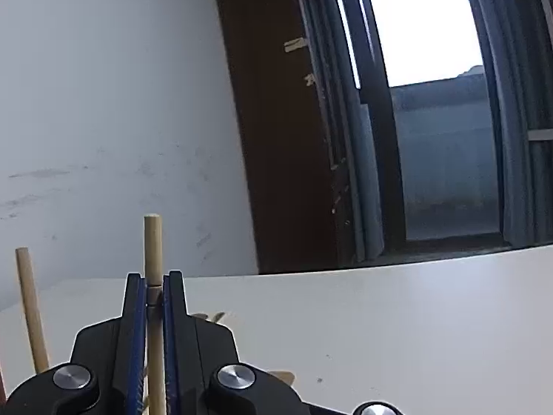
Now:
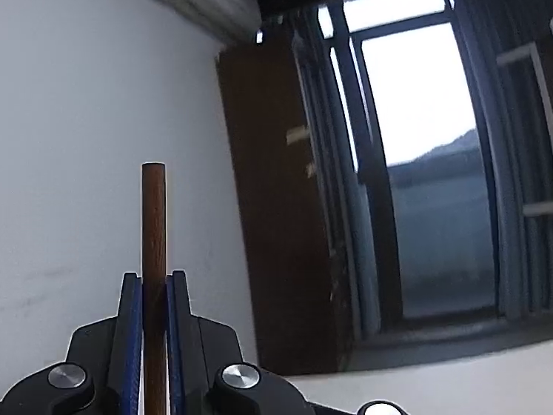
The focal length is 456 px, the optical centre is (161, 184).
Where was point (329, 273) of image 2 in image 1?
[330, 186]
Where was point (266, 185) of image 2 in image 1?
[264, 96]
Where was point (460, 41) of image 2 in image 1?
out of view
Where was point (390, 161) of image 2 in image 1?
[392, 83]
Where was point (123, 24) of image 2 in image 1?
out of view
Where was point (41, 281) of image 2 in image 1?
[30, 183]
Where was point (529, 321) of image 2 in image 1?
hidden
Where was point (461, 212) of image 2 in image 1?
[465, 134]
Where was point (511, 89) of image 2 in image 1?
[515, 13]
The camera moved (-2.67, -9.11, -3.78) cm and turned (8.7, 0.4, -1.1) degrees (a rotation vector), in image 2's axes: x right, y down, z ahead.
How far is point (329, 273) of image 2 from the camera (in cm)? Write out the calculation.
Same point in image 1: (330, 186)
Lens distortion: too large to triangulate
Estimated depth ≈ 204.0 cm
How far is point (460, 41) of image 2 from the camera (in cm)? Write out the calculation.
Same point in image 1: out of view, so can't triangulate
Estimated depth ≈ 244.2 cm
